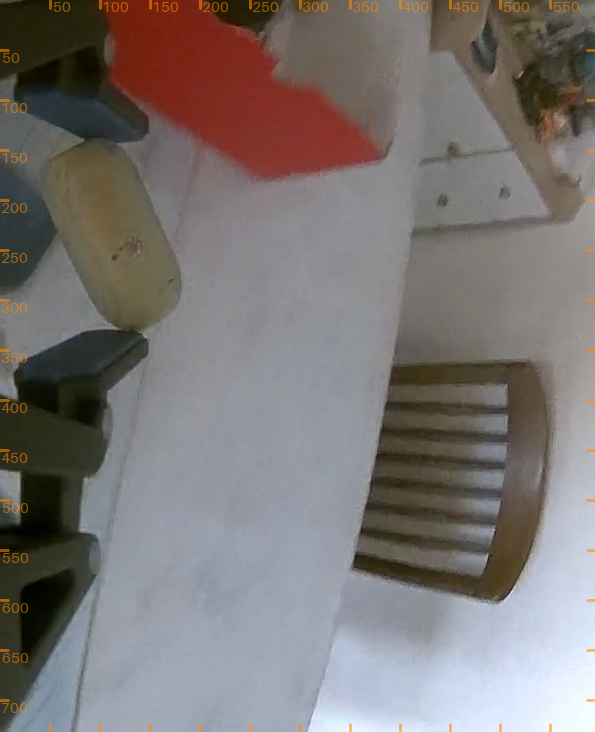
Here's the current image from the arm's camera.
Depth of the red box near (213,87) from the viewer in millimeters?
329 millimeters
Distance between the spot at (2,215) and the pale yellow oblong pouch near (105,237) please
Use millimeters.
198 millimeters
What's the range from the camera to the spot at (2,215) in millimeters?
289 millimeters
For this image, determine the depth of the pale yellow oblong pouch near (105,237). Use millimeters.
132 millimeters
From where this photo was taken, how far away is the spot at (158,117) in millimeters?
368 millimeters
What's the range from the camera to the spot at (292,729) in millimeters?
525 millimeters
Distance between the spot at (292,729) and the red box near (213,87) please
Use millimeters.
554 millimeters
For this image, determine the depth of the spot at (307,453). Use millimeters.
518 millimeters
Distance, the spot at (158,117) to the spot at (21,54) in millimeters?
334 millimeters
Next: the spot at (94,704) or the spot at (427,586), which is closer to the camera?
the spot at (94,704)
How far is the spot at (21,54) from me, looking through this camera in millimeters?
62 millimeters
